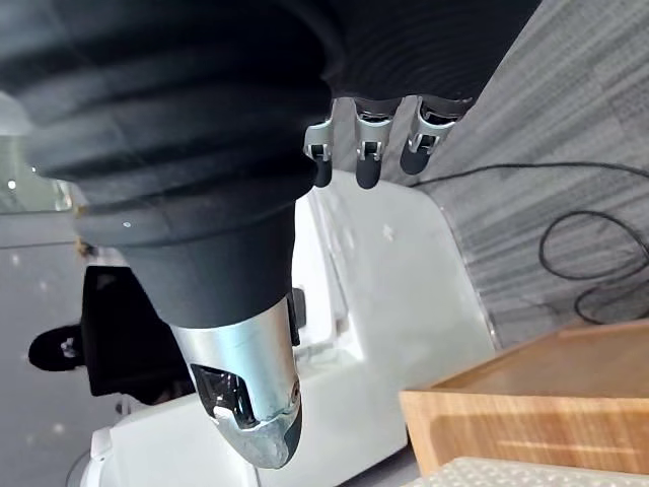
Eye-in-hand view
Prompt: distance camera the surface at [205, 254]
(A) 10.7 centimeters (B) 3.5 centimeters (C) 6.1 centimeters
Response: (C)

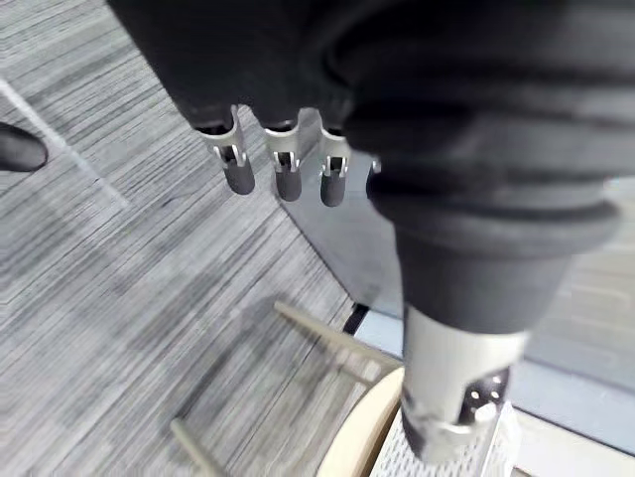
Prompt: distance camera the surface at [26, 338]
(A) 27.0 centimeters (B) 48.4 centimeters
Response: (B)

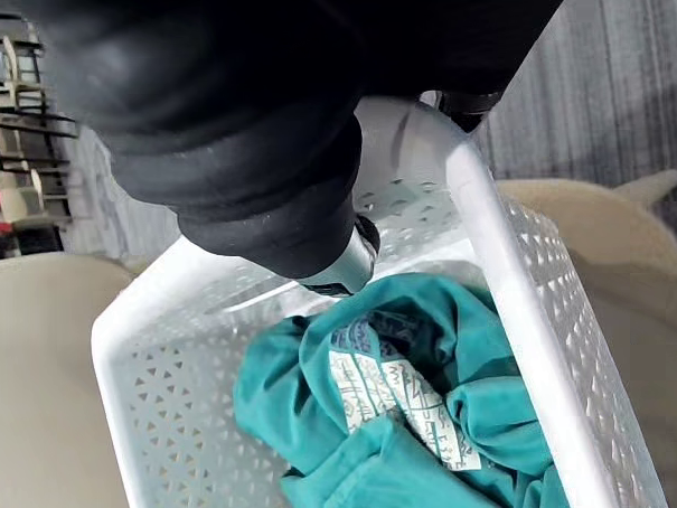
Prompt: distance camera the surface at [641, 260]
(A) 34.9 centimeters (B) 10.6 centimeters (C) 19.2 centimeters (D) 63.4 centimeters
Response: (C)

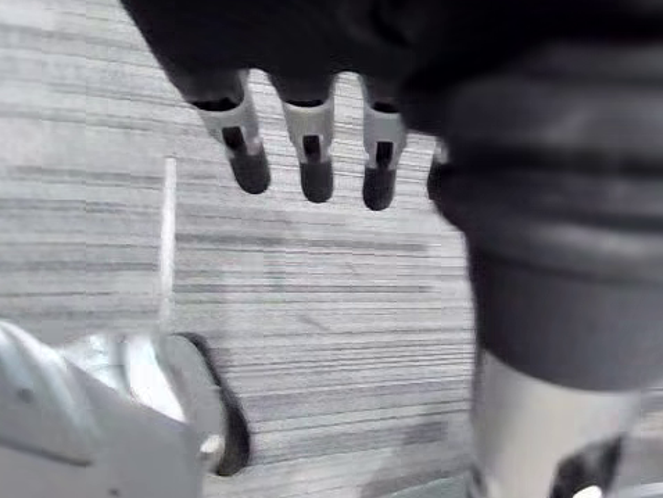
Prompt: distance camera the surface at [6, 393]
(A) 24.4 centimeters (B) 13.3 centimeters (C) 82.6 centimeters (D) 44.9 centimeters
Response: (B)

